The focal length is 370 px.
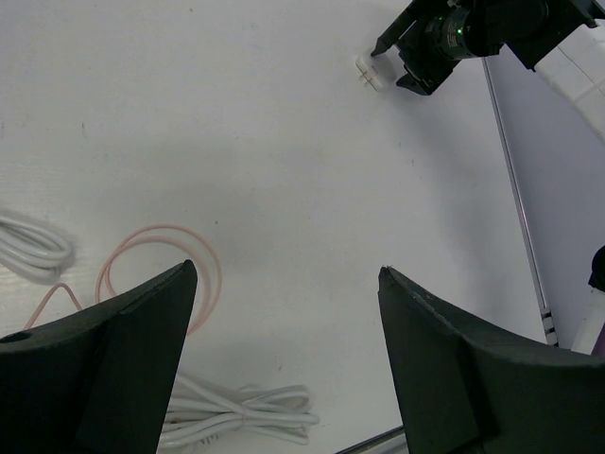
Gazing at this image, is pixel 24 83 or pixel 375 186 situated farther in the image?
pixel 375 186

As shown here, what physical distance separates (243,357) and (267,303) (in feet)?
0.21

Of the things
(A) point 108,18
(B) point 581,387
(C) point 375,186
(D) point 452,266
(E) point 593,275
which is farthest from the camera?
(D) point 452,266

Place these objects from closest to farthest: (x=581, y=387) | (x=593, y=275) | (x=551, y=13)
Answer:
(x=581, y=387) < (x=551, y=13) < (x=593, y=275)

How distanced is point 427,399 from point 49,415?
0.08 meters

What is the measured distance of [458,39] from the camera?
0.40 meters

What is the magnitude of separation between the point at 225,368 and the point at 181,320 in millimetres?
283

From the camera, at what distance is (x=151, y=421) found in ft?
0.36

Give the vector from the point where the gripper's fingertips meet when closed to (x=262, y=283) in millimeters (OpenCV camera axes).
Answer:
(-39, 45, 281)

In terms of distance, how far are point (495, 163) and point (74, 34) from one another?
2.306 ft

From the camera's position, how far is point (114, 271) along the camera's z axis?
358 mm

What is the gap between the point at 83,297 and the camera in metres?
0.34

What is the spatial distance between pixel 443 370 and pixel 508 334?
0.02 metres

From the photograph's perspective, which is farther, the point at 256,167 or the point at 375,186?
the point at 375,186

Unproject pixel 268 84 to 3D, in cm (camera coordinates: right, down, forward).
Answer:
(-4.3, -19.2, 49.0)

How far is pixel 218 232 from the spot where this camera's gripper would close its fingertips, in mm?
282

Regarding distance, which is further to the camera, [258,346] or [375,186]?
[375,186]

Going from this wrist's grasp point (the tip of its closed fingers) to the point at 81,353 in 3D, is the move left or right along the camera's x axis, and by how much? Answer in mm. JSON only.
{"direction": "left", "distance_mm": 38}

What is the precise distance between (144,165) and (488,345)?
0.39 metres

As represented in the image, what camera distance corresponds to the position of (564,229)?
0.72m

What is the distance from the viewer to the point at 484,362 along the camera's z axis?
0.210ft

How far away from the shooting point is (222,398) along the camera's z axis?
1.218 ft

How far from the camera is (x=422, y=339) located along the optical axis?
3.80 inches

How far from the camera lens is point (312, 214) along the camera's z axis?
482mm

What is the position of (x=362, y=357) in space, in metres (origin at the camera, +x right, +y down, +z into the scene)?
(0.079, 0.165, 0.477)

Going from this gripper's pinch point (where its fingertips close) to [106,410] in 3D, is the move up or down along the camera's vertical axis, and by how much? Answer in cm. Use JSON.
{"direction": "down", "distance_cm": 2.4}

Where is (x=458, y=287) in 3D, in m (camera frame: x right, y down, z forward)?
(0.254, 0.093, 0.592)
